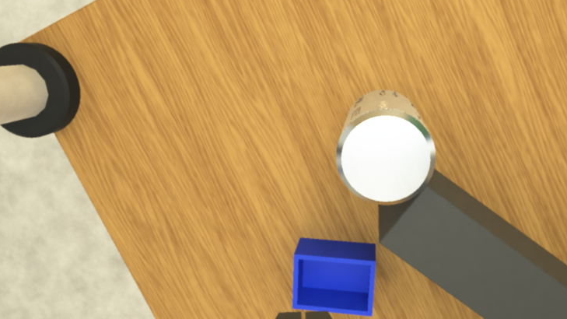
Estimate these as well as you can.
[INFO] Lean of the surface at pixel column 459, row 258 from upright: 90 deg
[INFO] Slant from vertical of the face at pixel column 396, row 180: 90 deg
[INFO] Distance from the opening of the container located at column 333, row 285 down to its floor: 1.3 inches
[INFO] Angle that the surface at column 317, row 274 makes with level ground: 0 deg
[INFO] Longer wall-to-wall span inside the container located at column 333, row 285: 2.5 inches
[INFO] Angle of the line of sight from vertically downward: 18 deg
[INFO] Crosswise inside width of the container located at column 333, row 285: 1.8 inches
